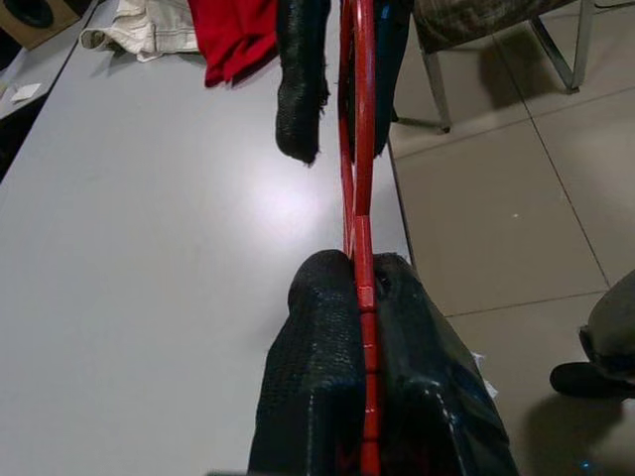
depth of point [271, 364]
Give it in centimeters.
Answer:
Around 6.2 centimeters
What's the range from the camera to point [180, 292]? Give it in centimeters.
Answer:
Around 38.3 centimeters
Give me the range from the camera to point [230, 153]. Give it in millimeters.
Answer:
Around 447 millimeters
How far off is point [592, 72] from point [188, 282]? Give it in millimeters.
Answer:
Around 1215 millimeters
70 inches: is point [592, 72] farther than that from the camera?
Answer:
No
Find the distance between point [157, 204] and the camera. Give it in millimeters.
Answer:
Around 459 millimeters
